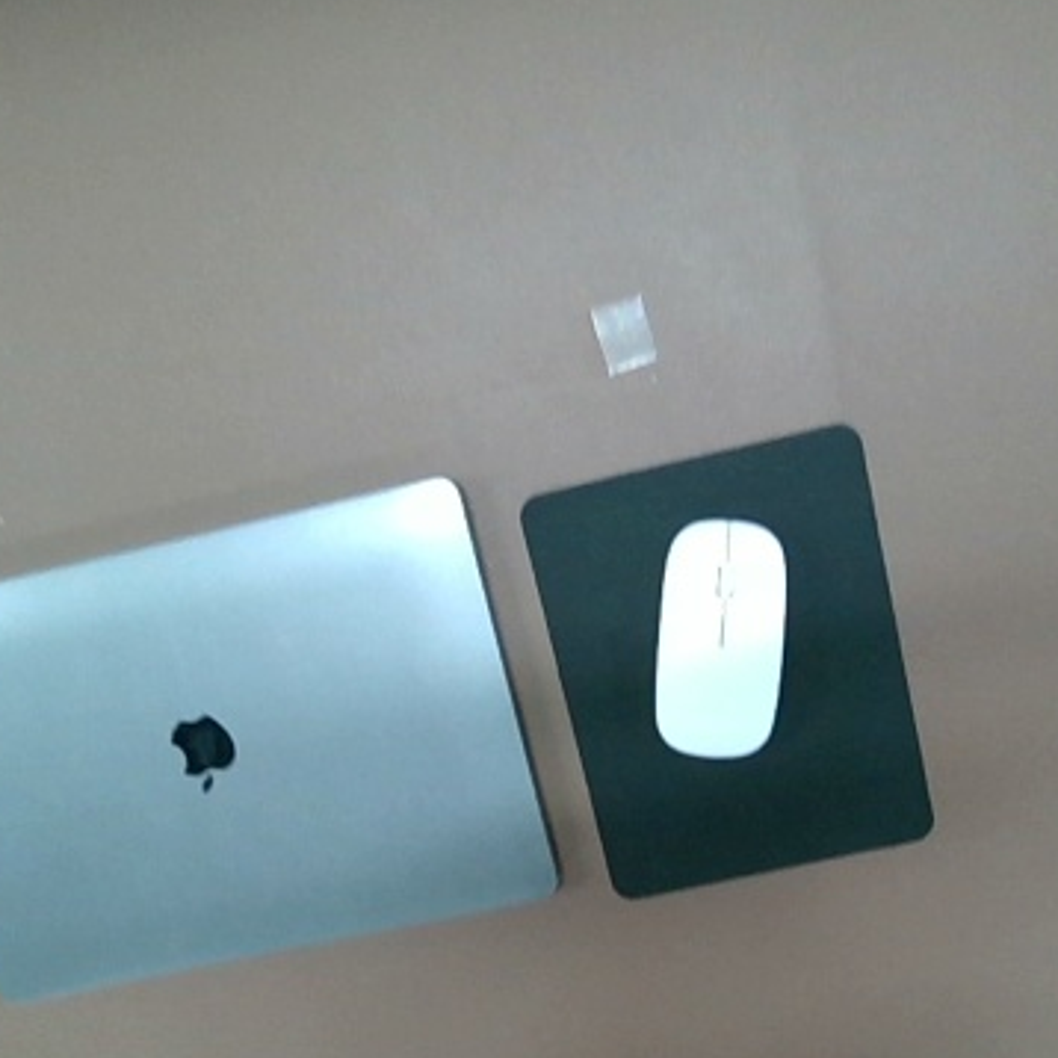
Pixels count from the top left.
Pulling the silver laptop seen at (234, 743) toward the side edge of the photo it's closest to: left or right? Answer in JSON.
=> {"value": "left"}
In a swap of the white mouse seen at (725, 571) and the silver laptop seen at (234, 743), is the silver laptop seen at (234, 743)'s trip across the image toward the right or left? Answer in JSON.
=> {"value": "right"}
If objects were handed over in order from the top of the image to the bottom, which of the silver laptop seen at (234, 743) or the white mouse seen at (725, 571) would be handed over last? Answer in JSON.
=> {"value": "the silver laptop"}
